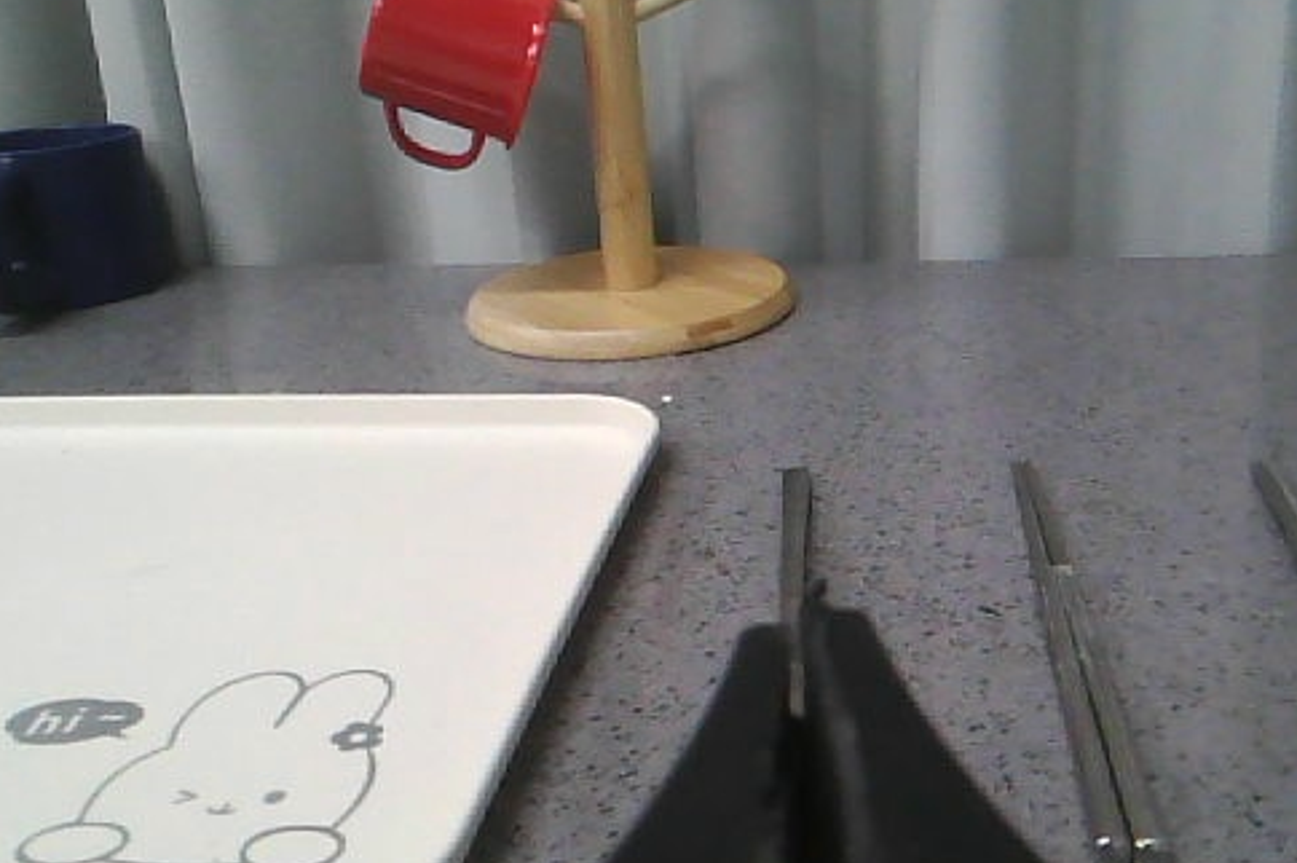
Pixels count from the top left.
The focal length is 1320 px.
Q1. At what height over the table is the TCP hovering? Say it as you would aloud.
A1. Four inches.

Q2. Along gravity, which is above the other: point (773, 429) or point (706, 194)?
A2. Point (706, 194).

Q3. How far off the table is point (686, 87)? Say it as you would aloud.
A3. Three inches.

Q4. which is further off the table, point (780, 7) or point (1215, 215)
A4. Point (780, 7).

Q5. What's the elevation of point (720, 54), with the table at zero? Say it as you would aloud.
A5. Four inches.

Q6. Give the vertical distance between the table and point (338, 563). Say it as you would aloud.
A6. Zero inches.

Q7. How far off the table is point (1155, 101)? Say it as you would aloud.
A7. Three inches.

